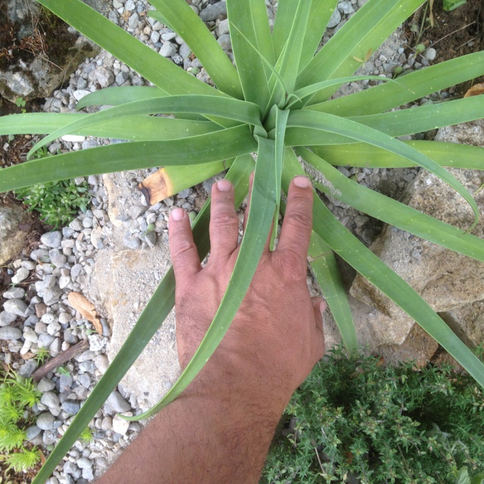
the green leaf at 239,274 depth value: 16 inches
